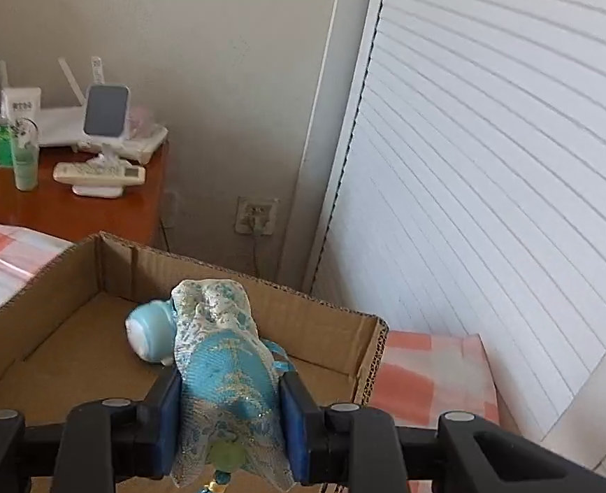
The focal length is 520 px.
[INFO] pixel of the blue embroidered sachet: [226, 370]
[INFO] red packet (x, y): not visible
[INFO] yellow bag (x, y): no yellow bag visible
